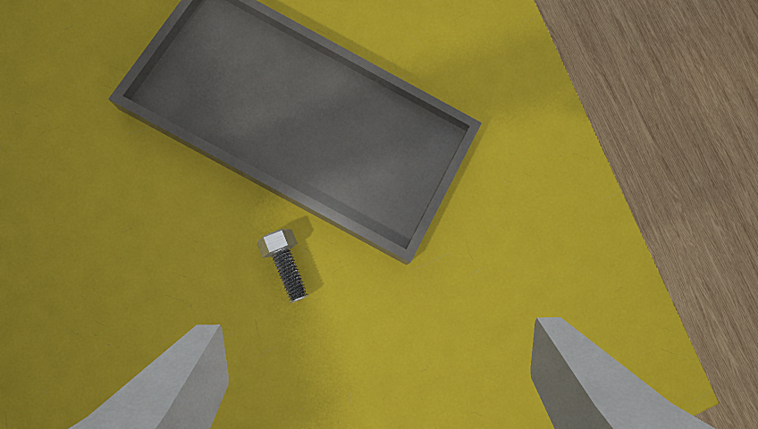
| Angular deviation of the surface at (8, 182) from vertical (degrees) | 90 degrees |
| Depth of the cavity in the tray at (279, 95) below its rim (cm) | 1.2 centimeters |
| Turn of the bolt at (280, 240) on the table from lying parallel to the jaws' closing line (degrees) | 68 degrees |
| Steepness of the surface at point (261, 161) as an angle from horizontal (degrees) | 0 degrees |
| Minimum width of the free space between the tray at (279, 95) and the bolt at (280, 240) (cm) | 2.0 centimeters |
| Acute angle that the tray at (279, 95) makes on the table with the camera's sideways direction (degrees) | 28 degrees |
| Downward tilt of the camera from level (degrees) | 77 degrees |
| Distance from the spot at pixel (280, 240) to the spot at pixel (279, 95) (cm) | 12.6 centimeters |
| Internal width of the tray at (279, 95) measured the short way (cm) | 11.8 centimeters |
